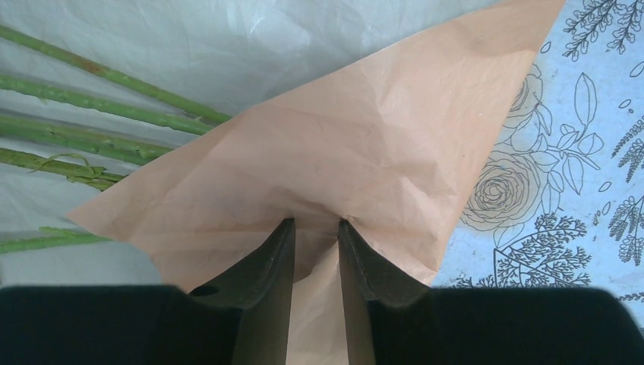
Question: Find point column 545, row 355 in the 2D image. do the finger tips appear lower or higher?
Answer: higher

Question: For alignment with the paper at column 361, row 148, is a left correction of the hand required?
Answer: nope

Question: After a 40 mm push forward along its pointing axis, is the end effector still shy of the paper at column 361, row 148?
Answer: nope

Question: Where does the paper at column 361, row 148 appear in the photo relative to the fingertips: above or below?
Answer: above

